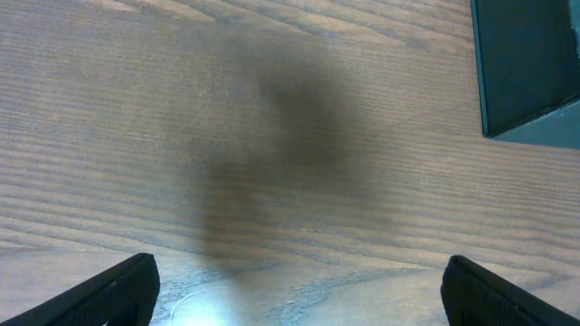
The surface at (509,318) appears at a camera distance of 64 mm.
Judging by eye, the surface at (419,288) is 215 mm from the camera.
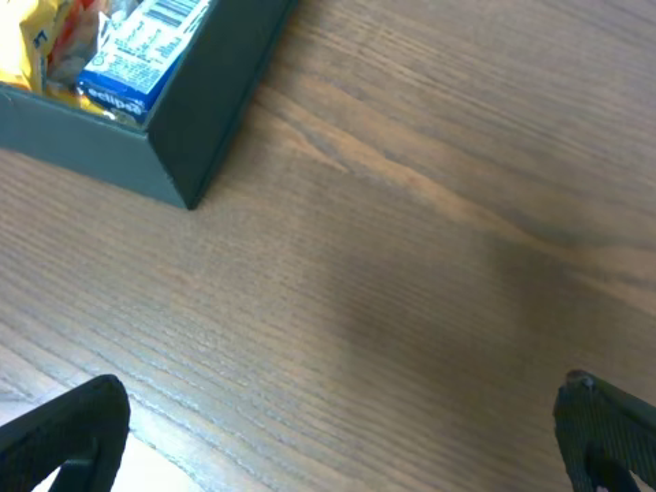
The surface at (496,343) appears at a camera distance of 236 mm.
Judging by eye, the surface at (92,131) is 188 mm from the camera.
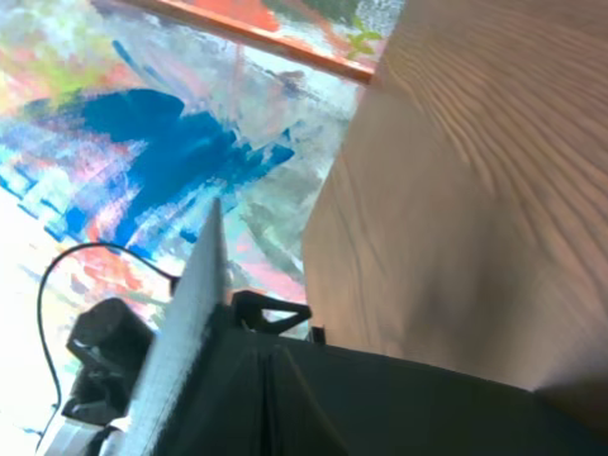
The surface at (236,179) appears at a camera distance of 995 mm.
Judging by eye, the surface at (215,38) is 797 mm from the camera.
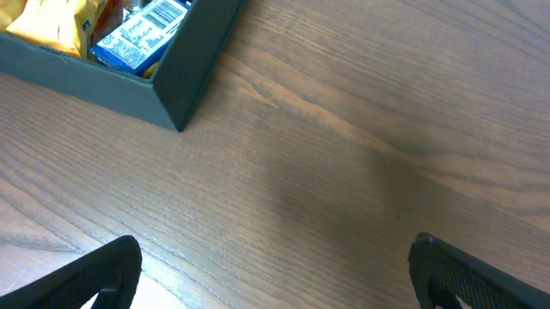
The surface at (258,87) appears at a camera distance of 265 mm.
Judging by eye, the surface at (296,135) is 254 mm from the camera.
